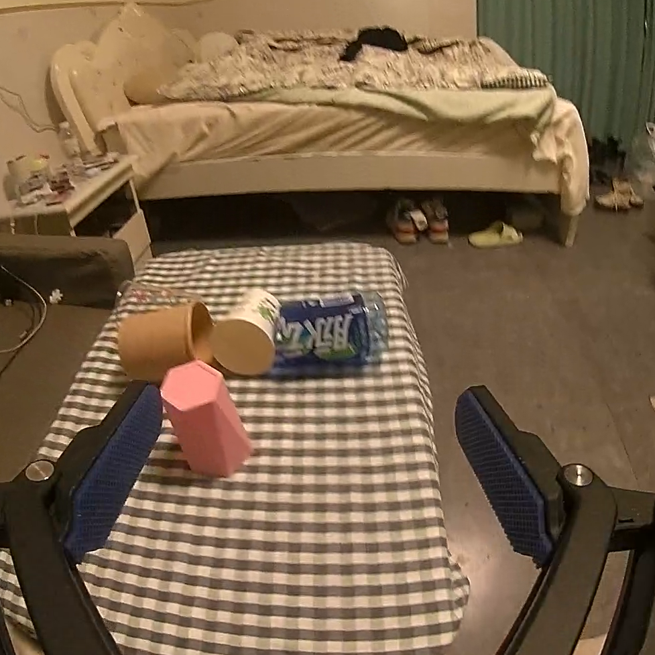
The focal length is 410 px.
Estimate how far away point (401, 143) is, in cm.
143.0
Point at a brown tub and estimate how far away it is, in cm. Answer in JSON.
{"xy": [163, 340], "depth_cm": 38.9}
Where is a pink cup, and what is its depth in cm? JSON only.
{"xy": [207, 421], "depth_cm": 30.1}
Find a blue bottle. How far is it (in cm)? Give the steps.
Pixel: (331, 337)
Edges: (274, 341), (388, 326)
Apparent size = √((388 − 274)² + (341 − 326)²) = 115 px
Actual size ≈ 11.7 cm
Depth = focal length × actual size ÷ apparent size = 410 × 11.7 ÷ 115 = 41.7 cm
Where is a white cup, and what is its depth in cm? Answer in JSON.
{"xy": [247, 340], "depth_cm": 41.8}
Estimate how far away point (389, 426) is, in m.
0.369
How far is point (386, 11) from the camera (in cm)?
239.8
